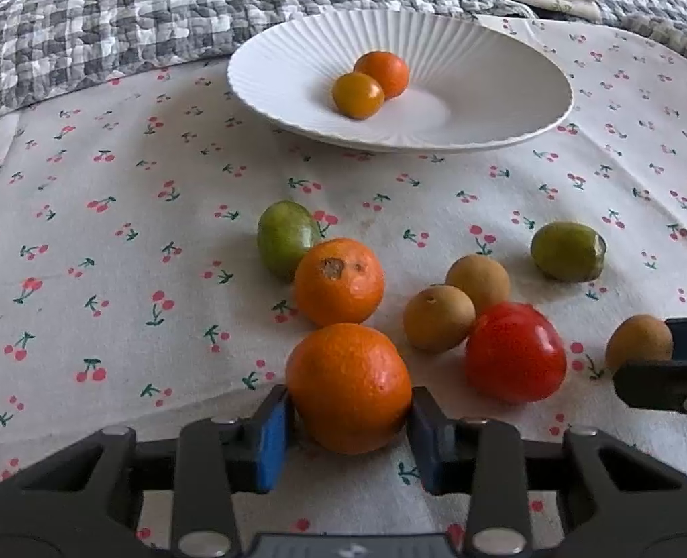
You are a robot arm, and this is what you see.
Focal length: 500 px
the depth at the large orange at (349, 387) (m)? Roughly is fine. approx. 0.13m
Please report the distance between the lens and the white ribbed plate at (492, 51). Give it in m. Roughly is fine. approx. 0.33m
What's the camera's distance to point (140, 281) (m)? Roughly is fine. approx. 0.21m
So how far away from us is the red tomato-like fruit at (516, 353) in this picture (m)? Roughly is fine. approx. 0.16m
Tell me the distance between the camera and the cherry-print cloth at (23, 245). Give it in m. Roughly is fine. approx. 0.23m
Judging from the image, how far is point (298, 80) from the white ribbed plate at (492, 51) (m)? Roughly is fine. approx. 0.14m
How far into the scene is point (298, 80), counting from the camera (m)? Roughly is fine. approx. 0.30m
